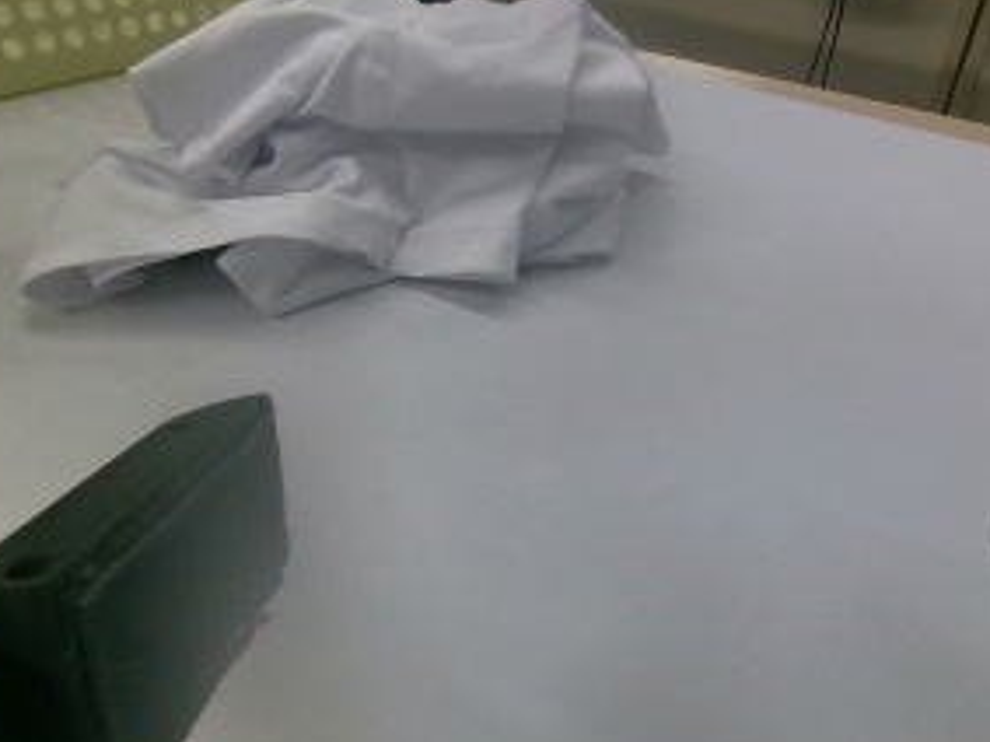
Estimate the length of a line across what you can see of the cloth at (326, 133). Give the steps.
Real size: about 18.1 cm
Endpoints: (94, 163), (653, 92)
Size in the image = sqrt((653 - 94)^2 + (163 - 92)^2) = 563 px
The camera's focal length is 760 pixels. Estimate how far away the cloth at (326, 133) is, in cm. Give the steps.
Distance from the camera = focal length * real size / size in the image = 760 * 18.1 / 563 = 24.4 cm
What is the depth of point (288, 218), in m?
0.220
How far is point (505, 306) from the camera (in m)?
0.245
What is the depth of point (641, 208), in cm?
30.6
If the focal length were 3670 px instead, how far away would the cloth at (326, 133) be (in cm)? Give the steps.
Distance from the camera = focal length * real size / size in the image = 3670 * 18.1 / 563 = 118.0 cm
